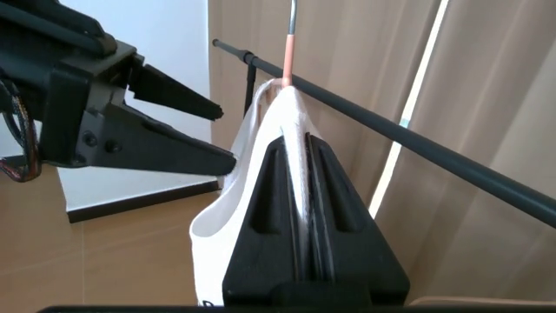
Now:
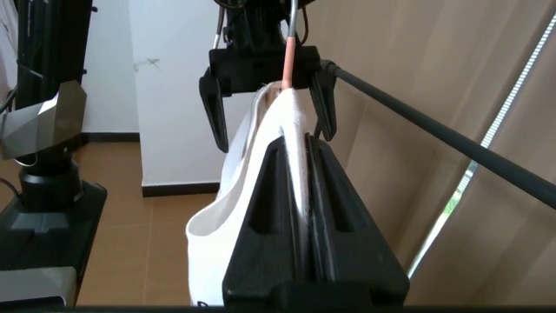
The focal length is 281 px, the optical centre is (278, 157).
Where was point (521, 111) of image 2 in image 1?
[431, 87]
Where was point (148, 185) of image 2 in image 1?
[75, 209]
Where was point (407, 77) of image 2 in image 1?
[330, 64]
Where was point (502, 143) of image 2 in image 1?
[419, 118]
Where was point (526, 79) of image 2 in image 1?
[430, 57]
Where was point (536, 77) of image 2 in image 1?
[438, 55]
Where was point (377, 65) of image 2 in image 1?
[301, 54]
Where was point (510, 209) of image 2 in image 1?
[432, 178]
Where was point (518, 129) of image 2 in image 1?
[430, 104]
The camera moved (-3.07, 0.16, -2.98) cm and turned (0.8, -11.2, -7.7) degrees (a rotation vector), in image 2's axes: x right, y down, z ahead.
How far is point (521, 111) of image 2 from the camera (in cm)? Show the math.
Match in image 1: (431, 87)
Lens distortion: small
Corrected for the turn = (431, 87) rotated by (-0.8, 11.2, 7.7) degrees = (521, 109)
Disparity in y = 109 - 111 = -2 px, too small to triangulate
Depth by eye: about 54.9 cm
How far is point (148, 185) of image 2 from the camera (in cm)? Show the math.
Match in image 1: (75, 209)
Lens distortion: small
Corrected for the turn = (75, 209) rotated by (-0.8, 11.2, 7.7) degrees = (144, 186)
Disparity in x = 144 - 148 = -4 px, too small to triangulate
Depth by eye: about 180.7 cm
